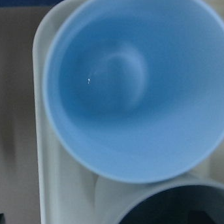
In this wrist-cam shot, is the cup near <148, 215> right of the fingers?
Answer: yes
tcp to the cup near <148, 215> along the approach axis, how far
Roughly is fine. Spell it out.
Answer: five centimetres
